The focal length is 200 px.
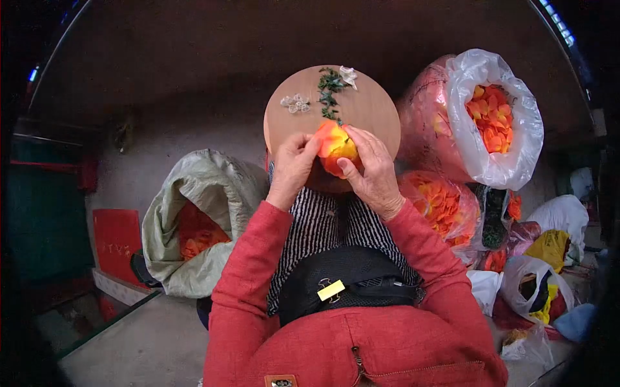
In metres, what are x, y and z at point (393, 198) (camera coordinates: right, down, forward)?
(0.125, 0.006, 0.285)

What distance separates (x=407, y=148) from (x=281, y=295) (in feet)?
1.954

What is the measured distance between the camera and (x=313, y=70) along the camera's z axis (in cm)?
37.5

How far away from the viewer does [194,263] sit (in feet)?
1.644

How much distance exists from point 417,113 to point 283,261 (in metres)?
0.538

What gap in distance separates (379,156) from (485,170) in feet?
1.078

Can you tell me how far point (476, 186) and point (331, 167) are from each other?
724 mm

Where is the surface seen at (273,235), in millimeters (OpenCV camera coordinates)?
(-54, 58, 276)

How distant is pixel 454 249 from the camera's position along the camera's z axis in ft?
1.757

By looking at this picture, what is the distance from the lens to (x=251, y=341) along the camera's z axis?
0.635ft

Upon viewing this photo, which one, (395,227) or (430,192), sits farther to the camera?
(430,192)

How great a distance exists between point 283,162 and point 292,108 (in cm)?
15.2

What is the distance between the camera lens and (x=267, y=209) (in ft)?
0.901

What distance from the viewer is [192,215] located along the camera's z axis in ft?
1.874

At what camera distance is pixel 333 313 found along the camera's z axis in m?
0.236

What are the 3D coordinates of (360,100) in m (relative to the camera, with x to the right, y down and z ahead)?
(0.106, -0.202, 0.380)

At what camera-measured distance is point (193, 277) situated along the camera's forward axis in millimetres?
465

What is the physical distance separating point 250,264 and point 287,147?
18.1cm

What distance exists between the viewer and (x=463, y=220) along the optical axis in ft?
1.655
